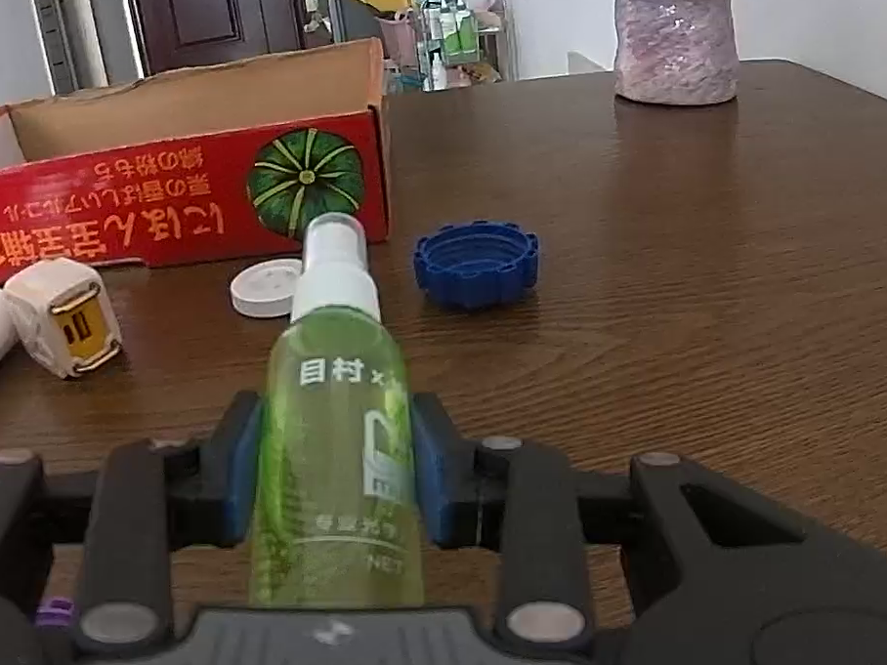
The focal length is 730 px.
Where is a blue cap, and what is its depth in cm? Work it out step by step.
Location: (487, 263)
Edge pixels: (415, 274), (538, 257)
Span in pixels = √((538 - 415)² + (274 - 257)²) = 124 px
True span ≈ 5.1 cm
Distance from the camera = focal length × true span / span in pixels = 730 × 5.1 / 124 = 30.0 cm
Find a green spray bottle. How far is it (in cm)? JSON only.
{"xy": [335, 518], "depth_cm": 10.8}
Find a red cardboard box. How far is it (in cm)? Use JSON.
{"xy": [205, 161], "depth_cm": 35.4}
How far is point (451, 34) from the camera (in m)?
1.904
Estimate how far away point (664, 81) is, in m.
0.516
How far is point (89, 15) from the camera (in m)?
3.887
